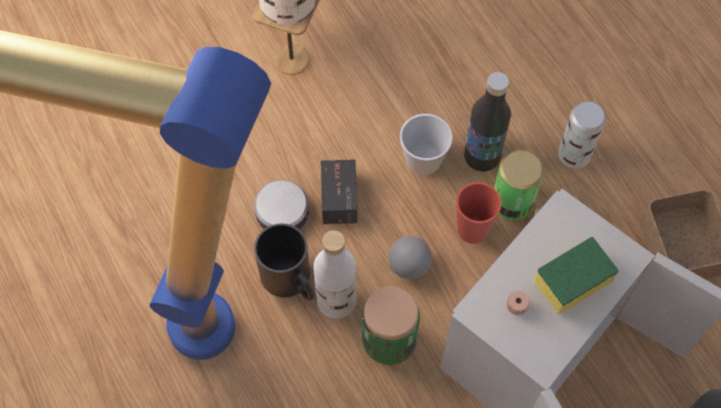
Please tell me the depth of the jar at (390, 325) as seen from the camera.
about 1.58 m
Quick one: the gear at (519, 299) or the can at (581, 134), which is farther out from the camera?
the can
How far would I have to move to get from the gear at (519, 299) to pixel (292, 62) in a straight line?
about 0.65 m
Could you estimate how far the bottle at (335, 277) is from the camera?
about 1.58 m
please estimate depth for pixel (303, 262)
about 1.65 m
